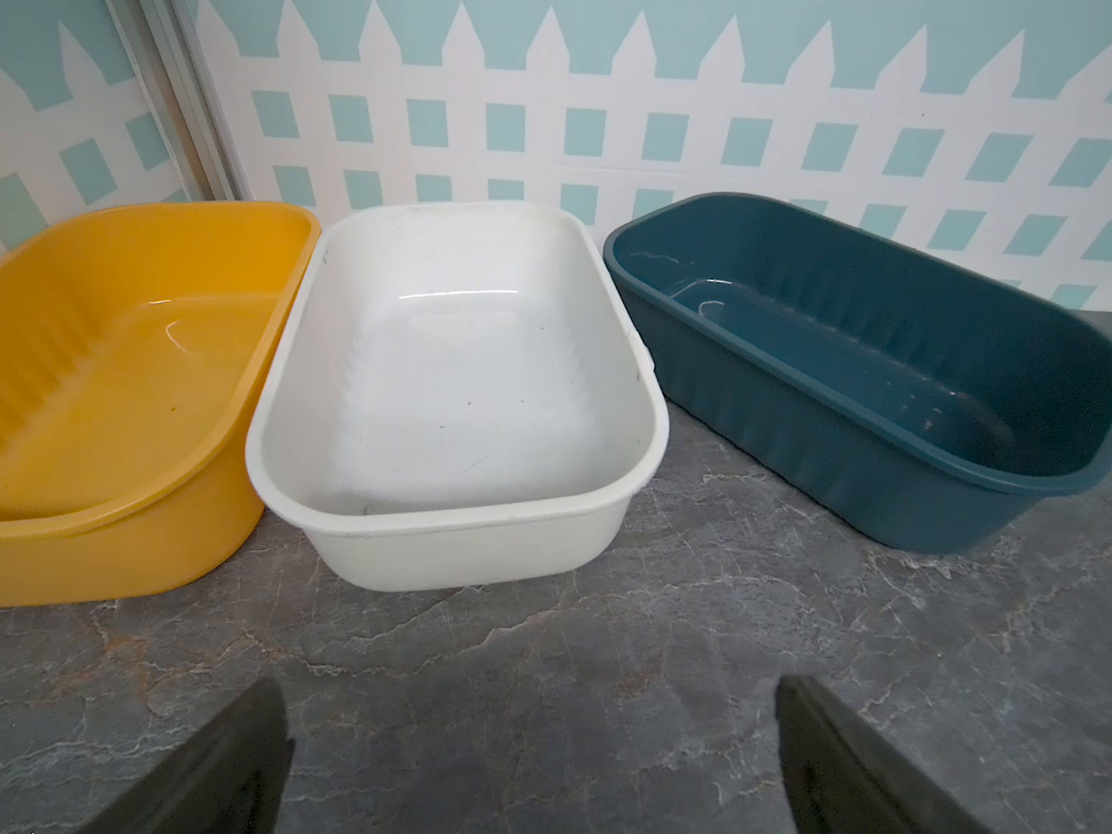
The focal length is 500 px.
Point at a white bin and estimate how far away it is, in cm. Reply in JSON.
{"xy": [456, 438], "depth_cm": 27.7}
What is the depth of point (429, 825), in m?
0.160
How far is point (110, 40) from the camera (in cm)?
32.1
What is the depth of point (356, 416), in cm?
28.4
